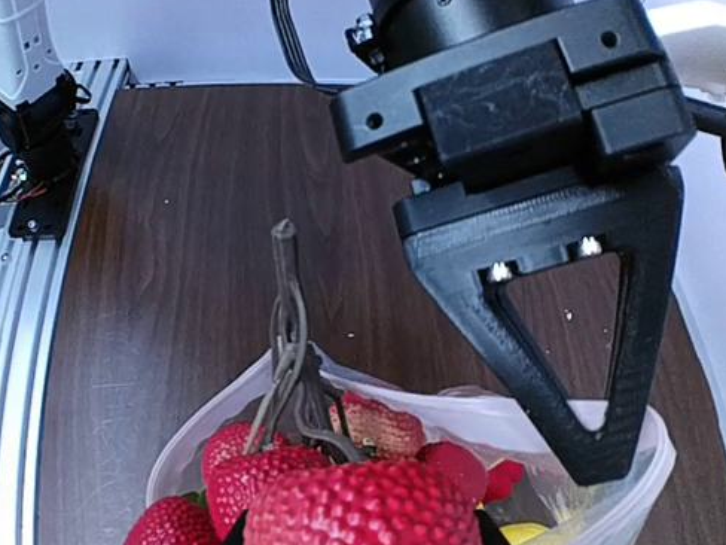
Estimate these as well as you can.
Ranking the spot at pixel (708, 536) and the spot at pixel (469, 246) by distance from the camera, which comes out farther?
The spot at pixel (708, 536), I'd say.
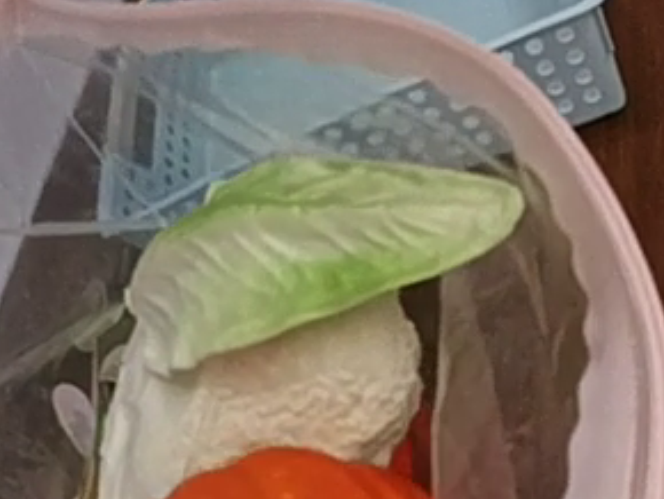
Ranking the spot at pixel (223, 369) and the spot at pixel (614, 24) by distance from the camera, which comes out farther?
The spot at pixel (614, 24), I'd say.
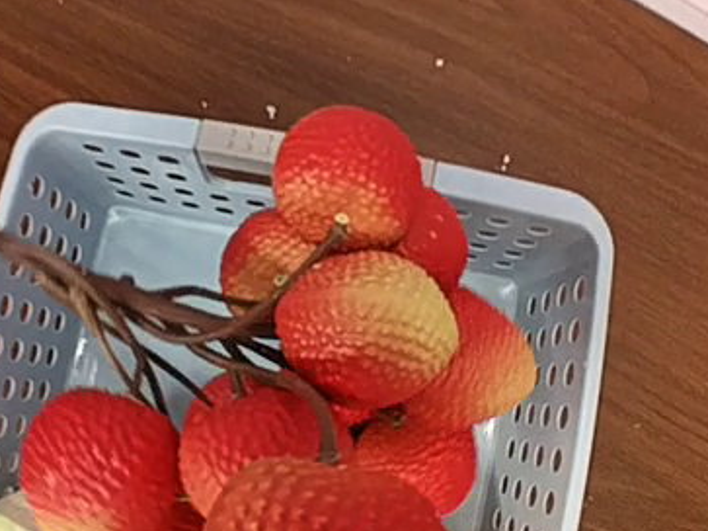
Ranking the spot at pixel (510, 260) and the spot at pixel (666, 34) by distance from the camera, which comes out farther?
The spot at pixel (666, 34), I'd say.
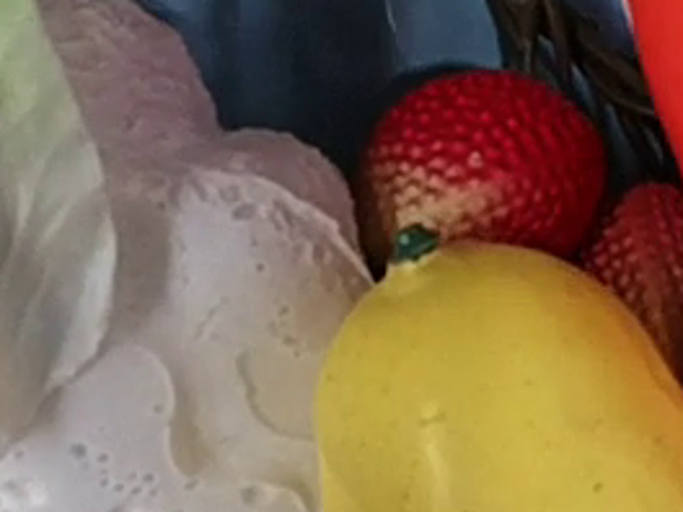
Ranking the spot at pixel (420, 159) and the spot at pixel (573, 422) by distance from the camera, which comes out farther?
The spot at pixel (420, 159), I'd say.
